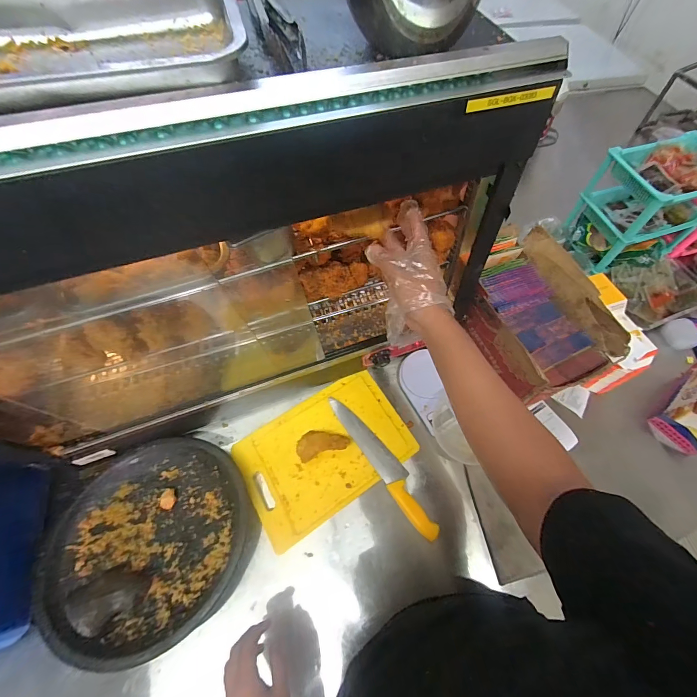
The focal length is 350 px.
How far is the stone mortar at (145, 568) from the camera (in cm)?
63.2
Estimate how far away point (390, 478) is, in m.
0.744
